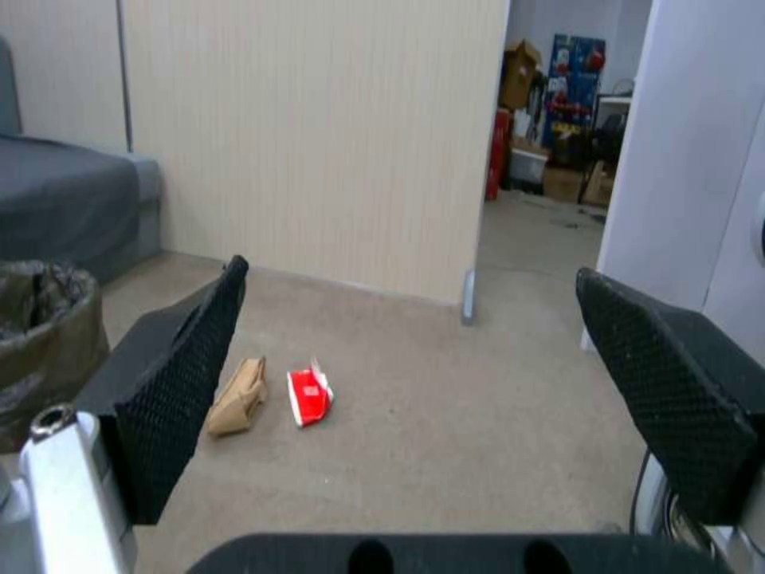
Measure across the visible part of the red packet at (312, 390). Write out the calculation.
Physical size ≈ 9.1 cm
Opposite edges: (290, 399), (328, 384)
Apparent size = sqrt((328 - 290)^2 + (399 - 384)^2) = 41 px
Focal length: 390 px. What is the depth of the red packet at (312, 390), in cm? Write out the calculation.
Depth = focal length * physical size / apparent size = 390 * 9.1 / 41 = 86.6 cm
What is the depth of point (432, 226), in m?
1.431
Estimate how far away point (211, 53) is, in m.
1.380
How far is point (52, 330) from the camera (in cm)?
51.7
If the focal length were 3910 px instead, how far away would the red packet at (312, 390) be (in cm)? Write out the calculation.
Depth = focal length * physical size / apparent size = 3910 * 9.1 / 41 = 867.8 cm
